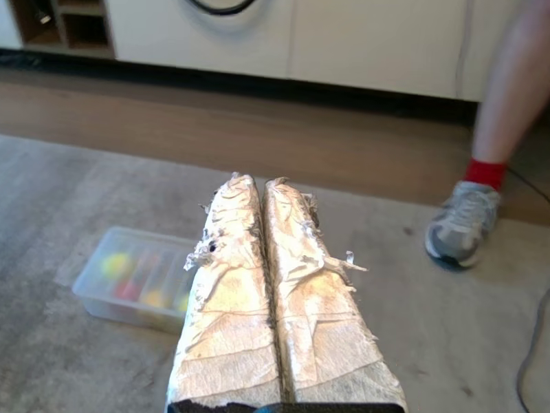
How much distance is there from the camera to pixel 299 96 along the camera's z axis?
156.8 centimetres

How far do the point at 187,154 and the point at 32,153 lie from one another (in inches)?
17.85

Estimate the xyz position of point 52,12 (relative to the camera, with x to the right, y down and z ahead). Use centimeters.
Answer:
(-78.6, -68.8, 149.8)

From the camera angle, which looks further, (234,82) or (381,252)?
(234,82)

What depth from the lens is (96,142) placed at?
4.214ft

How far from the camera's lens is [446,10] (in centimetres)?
120.0

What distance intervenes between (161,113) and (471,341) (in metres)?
1.085

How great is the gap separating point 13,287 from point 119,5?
918 mm

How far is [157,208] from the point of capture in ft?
3.539

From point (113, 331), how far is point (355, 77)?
990 millimetres

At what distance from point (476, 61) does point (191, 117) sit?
2.720 ft

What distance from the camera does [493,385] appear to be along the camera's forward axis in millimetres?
815

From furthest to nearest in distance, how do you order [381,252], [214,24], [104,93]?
[104,93]
[214,24]
[381,252]

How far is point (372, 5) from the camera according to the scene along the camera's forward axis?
48.07 inches

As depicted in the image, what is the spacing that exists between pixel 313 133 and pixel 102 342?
0.881 meters

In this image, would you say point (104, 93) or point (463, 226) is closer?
point (463, 226)

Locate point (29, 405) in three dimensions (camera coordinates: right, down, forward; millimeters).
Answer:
(-415, 337, 692)

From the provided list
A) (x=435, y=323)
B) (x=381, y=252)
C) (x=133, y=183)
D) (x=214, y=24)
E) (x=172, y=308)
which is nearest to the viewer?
(x=172, y=308)

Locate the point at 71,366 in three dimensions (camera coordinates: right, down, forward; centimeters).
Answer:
(-36.9, 28.9, 75.3)

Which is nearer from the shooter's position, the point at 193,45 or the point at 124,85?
the point at 193,45

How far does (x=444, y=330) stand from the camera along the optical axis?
0.887 m

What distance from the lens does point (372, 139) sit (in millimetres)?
1383

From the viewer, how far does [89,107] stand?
143.6cm
